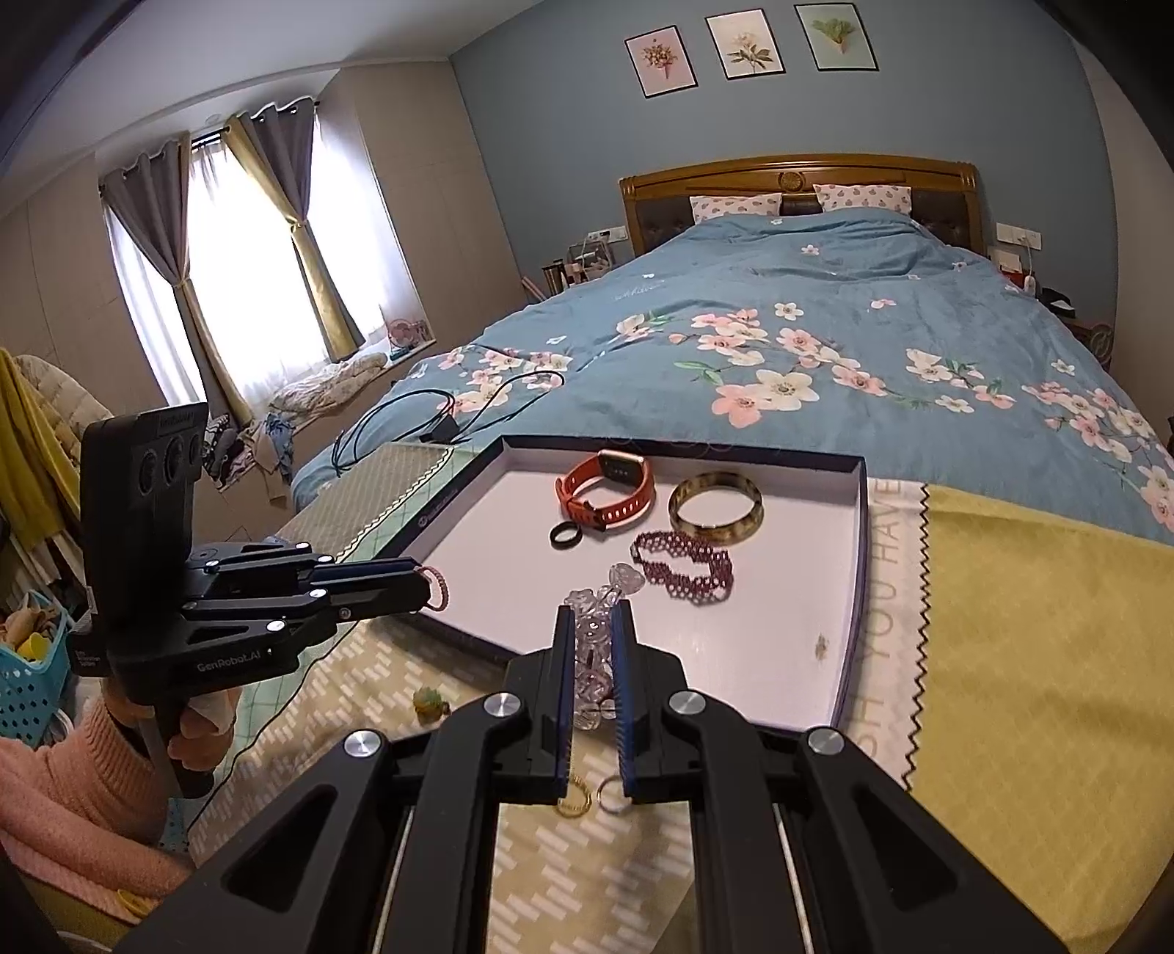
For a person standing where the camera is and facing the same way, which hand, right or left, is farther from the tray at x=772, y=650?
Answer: Left.
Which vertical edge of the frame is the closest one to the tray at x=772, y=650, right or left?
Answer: Right.
